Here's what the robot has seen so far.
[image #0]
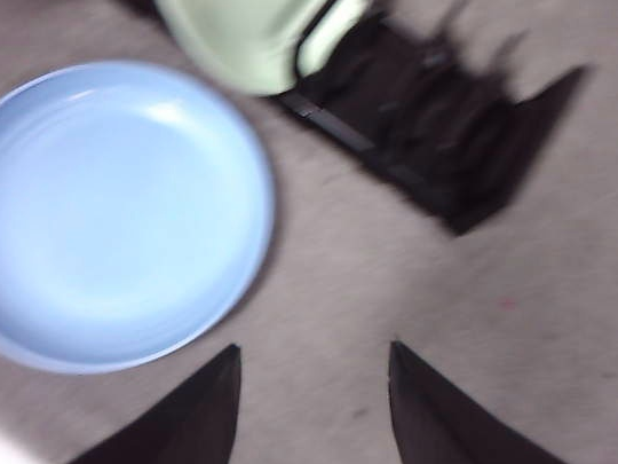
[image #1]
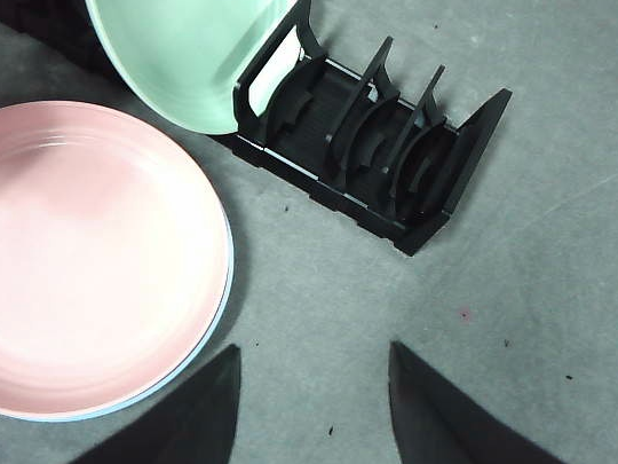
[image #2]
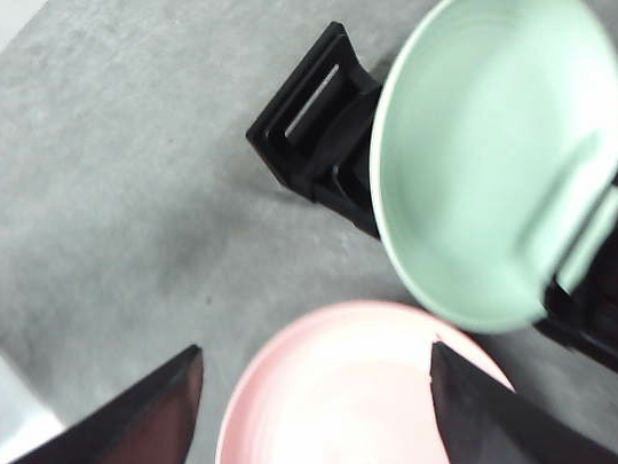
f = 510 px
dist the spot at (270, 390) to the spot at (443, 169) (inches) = 8
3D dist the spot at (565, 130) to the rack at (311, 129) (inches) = 7
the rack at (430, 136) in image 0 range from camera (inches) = 15
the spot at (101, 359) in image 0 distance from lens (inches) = 12
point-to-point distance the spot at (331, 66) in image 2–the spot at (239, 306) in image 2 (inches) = 8
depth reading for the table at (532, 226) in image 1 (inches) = 17
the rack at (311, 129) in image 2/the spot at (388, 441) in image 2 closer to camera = spot at (388, 441) in image 2
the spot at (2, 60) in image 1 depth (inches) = 16
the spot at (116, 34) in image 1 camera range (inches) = 12
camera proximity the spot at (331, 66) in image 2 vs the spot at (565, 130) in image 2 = spot at (565, 130) in image 2
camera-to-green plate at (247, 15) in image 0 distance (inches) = 14
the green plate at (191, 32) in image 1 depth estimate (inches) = 15
